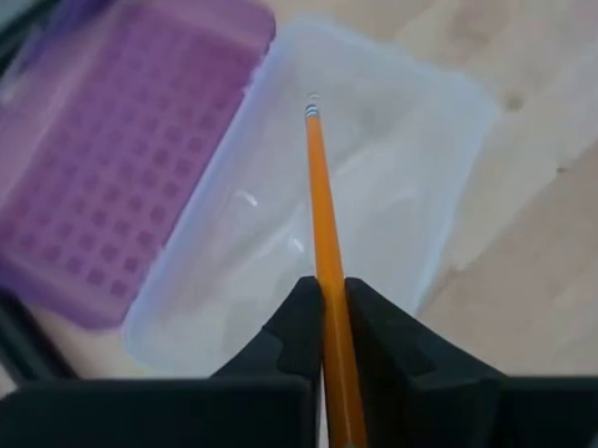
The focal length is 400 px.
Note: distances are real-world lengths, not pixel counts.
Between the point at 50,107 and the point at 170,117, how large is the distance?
0.077 m

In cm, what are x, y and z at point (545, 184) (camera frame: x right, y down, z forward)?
(15.3, -2.4, 25.0)

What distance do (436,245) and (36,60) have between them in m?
0.273

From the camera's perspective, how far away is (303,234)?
245mm

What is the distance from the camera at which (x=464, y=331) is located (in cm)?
23.5

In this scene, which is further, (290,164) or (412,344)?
(290,164)

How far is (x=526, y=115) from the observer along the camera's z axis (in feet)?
0.850

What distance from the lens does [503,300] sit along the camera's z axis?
0.779ft

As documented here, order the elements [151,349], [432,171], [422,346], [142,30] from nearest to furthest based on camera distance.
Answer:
[422,346]
[151,349]
[432,171]
[142,30]

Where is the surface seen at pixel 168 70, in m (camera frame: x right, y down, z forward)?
(-0.087, -0.103, 0.269)

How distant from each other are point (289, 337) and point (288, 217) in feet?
0.583

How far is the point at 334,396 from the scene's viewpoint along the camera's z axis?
0.260 feet

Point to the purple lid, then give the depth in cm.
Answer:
(96,176), 25.5 cm

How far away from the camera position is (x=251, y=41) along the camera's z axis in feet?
0.894

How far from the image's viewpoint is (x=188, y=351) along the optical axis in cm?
23.2

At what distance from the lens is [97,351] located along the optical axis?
236mm

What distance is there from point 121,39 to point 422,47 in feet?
0.670

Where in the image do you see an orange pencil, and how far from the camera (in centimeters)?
(328, 250), 11.0 centimeters

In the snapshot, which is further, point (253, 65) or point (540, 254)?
point (253, 65)

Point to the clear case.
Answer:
(394, 212)
